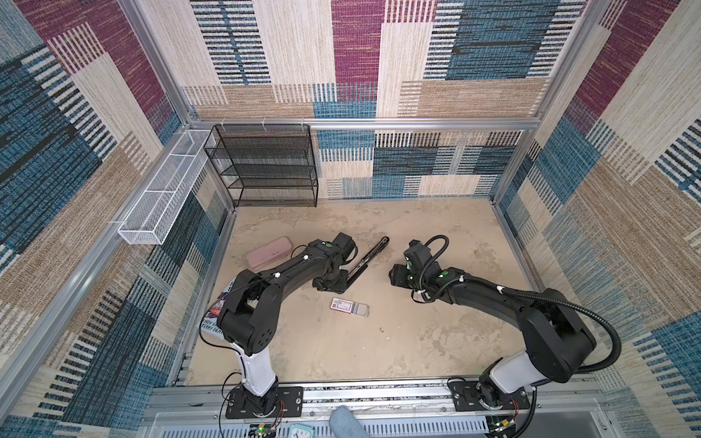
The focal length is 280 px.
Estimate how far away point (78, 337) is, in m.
0.564
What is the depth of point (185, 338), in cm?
90.4
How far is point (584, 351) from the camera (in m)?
0.461
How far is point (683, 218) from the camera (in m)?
0.560
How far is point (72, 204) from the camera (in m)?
0.559
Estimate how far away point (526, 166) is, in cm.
108.2
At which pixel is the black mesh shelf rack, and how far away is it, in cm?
(260, 165), 112.5 cm
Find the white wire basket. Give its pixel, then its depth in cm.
(152, 218), 71.8 cm
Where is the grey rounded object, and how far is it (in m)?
(344, 423), 0.688 m
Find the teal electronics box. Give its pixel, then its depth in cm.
(299, 430), 68.6 cm
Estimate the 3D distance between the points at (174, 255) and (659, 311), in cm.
127.1
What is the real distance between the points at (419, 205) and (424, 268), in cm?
57.5
